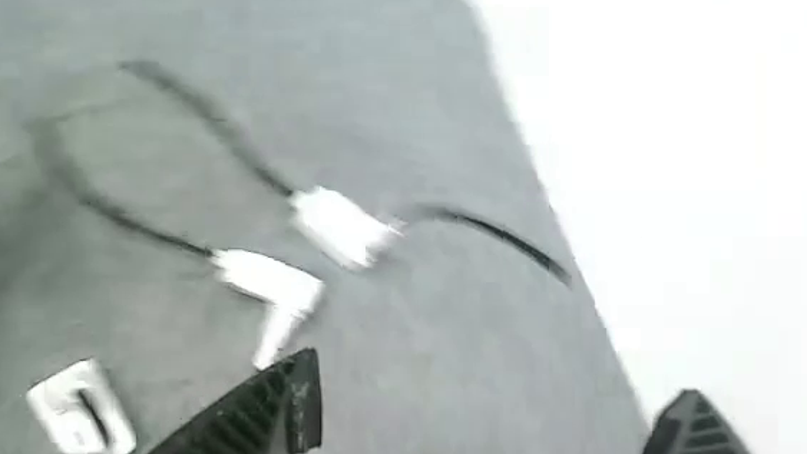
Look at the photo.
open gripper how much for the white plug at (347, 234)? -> 1.4 in
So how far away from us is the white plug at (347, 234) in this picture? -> 16.0 in
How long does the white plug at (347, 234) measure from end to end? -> 2.6 in
